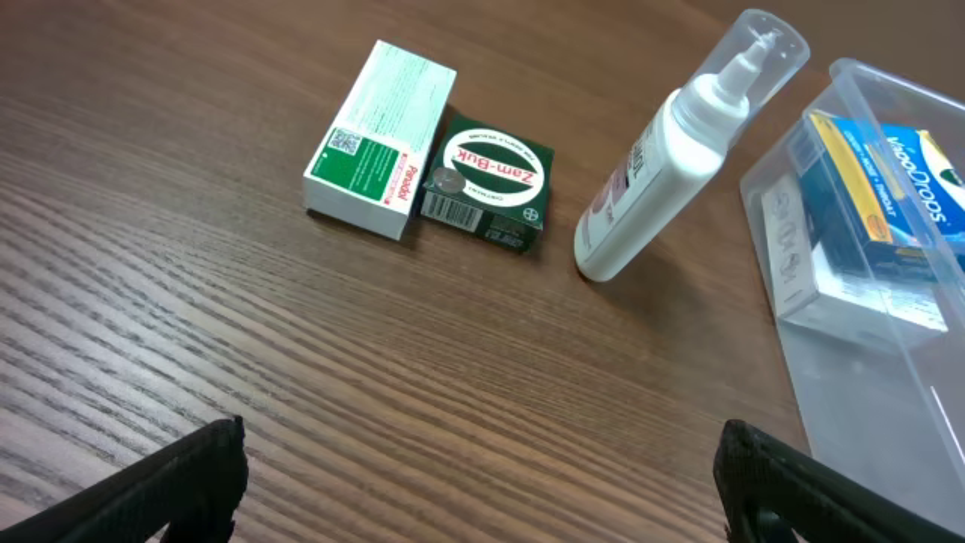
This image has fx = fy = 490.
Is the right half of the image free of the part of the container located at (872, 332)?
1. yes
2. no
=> 2
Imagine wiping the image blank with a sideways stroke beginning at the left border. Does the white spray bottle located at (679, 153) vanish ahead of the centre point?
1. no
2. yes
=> 1
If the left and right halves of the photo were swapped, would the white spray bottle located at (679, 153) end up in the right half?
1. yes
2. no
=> 2
